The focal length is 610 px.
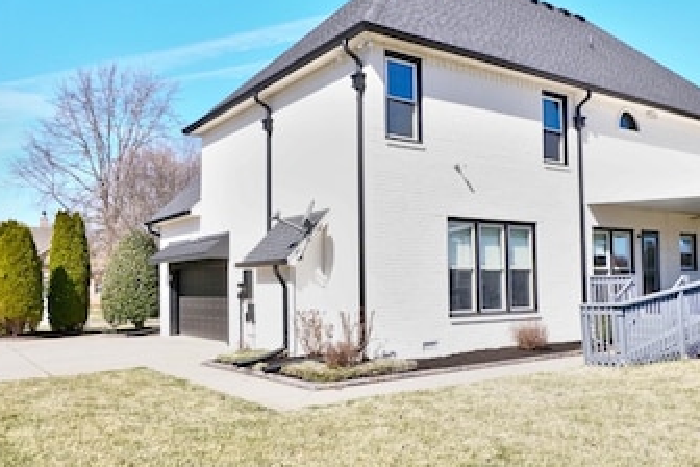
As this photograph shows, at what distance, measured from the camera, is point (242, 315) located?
1451 cm

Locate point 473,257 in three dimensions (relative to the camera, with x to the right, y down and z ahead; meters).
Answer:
(2.42, 0.46, 11.64)

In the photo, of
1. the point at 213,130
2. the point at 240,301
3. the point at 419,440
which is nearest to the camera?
the point at 419,440

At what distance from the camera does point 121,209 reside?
120 feet

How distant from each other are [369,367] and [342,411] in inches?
99.6

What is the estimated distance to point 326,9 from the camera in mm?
16348

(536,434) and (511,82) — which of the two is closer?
(536,434)

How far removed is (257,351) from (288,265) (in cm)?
191

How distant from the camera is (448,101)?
1144 cm

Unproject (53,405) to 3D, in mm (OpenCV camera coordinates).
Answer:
(-3749, 2197, 8105)

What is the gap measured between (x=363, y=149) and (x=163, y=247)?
13389 mm

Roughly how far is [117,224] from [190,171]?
6.70m

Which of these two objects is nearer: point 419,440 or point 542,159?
point 419,440

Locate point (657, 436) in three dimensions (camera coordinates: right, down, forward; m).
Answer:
(2.89, 1.91, 5.47)

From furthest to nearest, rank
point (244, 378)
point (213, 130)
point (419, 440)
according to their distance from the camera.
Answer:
point (213, 130) > point (244, 378) > point (419, 440)

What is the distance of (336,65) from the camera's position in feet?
37.6

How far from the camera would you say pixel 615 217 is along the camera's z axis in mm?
13868

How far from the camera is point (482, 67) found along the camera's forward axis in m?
11.8

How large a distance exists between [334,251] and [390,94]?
2968 mm

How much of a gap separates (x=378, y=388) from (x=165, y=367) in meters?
5.00

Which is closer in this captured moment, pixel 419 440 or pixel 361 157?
pixel 419 440

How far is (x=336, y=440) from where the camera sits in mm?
5781

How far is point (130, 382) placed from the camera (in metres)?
9.98
